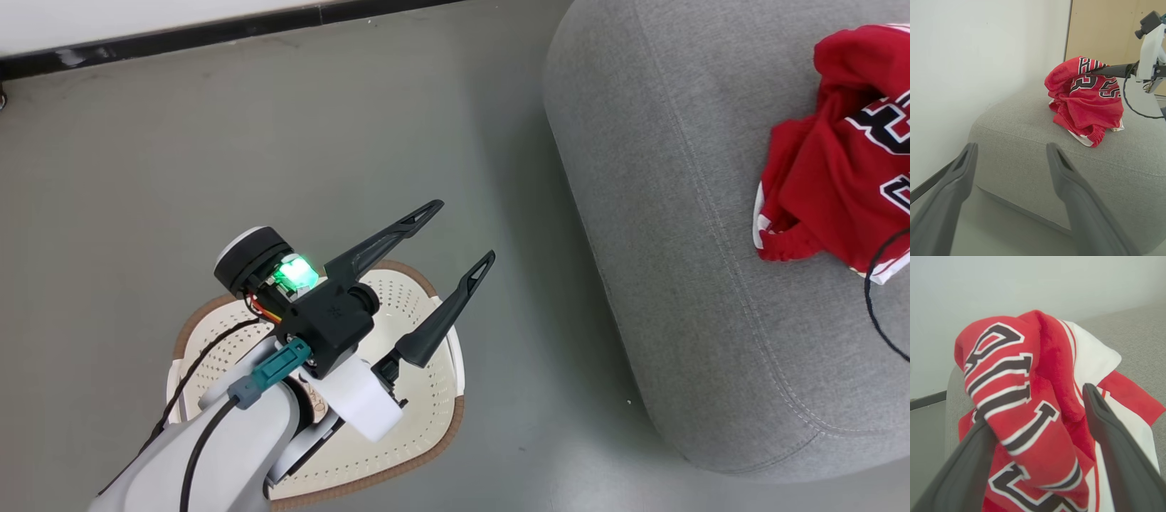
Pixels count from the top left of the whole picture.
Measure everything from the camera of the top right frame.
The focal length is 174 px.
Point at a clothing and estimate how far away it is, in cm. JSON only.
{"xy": [1086, 107], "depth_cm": 38.7}
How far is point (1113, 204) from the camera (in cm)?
36.4
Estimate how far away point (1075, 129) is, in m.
0.407
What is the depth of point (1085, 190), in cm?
6.4
